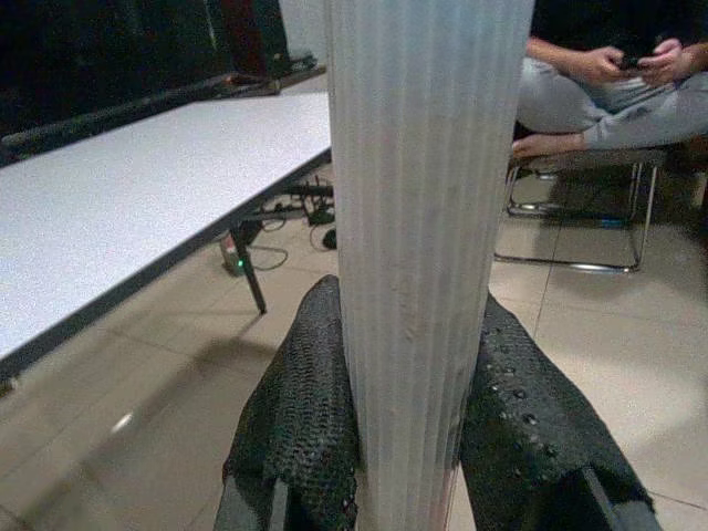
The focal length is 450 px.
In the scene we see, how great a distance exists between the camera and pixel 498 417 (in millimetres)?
63

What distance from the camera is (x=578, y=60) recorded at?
3.451 feet

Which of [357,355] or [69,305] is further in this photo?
[69,305]

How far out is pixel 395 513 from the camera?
79 millimetres

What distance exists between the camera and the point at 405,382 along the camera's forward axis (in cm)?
6.1

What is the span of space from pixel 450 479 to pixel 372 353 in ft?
0.114

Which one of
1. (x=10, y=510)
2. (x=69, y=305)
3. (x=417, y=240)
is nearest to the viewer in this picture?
(x=417, y=240)

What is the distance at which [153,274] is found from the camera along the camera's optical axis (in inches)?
18.61

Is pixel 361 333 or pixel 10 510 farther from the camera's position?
pixel 10 510

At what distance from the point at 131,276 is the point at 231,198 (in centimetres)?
16.7

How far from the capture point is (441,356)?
2.37 inches

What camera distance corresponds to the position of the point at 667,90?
3.468ft

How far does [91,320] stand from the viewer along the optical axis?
1.393ft

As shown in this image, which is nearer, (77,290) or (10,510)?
(77,290)

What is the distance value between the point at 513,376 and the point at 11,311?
0.495 m

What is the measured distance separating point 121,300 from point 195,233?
0.106 m

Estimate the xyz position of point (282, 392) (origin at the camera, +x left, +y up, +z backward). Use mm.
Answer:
(11, -19, -65)

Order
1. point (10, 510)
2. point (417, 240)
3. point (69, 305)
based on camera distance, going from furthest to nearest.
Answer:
point (10, 510) → point (69, 305) → point (417, 240)

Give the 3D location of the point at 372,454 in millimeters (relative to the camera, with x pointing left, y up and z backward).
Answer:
(-2, -30, -71)

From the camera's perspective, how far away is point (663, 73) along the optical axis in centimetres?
98.5

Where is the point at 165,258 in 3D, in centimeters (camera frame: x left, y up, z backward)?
(20.7, 0.6, -47.8)

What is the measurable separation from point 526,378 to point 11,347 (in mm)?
434

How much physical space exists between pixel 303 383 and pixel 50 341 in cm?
42.4
